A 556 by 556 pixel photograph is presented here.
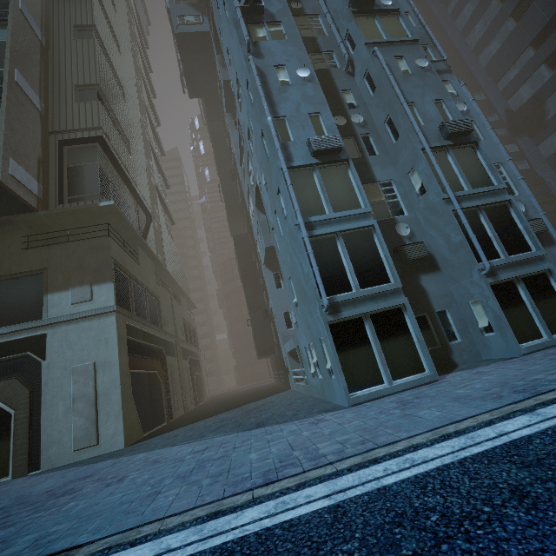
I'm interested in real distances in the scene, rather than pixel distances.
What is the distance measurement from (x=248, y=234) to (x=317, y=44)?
1518 cm

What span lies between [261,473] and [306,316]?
6606 mm

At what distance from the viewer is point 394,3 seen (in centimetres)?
1493

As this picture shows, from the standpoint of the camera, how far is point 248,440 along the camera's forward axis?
23.9ft

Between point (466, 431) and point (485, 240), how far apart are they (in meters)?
8.85

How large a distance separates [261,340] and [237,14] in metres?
21.5

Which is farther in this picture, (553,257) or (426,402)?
(553,257)

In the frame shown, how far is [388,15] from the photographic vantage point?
14.8 meters

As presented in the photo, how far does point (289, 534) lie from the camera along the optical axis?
2822 millimetres

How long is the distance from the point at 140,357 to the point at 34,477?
6239mm

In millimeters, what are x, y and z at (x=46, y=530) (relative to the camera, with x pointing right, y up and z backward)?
(-3796, -4138, -4559)

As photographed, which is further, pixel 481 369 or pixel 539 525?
pixel 481 369

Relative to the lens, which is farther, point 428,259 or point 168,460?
point 428,259

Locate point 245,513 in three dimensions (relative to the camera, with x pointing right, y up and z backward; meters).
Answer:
(-0.41, -2.96, -3.49)

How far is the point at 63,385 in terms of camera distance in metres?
12.3

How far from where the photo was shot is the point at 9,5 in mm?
15742

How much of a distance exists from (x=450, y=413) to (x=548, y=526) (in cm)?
329

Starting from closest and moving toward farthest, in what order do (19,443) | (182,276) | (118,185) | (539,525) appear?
(539,525), (19,443), (118,185), (182,276)

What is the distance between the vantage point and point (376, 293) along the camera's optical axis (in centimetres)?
929

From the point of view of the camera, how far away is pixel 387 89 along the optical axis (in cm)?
1266

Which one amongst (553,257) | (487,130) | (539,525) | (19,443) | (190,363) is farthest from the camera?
(190,363)

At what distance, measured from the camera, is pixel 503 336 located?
943 centimetres

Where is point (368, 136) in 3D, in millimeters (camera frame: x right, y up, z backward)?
(4503, 7002, -13789)
